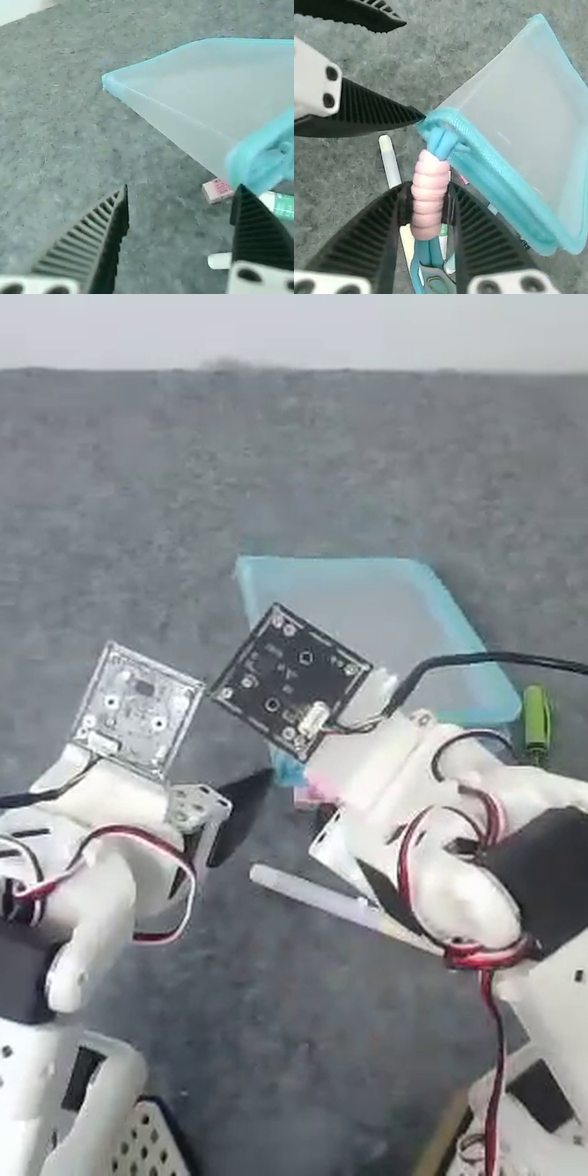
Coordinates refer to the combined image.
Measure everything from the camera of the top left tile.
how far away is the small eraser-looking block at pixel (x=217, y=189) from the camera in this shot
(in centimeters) around 22.1 centimeters
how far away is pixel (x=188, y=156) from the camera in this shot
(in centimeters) around 24.2 centimeters
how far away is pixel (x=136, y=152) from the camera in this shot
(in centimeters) around 25.1 centimeters
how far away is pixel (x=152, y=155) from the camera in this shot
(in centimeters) around 24.8 centimeters
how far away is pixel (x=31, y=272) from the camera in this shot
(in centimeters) around 7.8 centimeters
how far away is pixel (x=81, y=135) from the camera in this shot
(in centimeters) around 26.7 centimeters
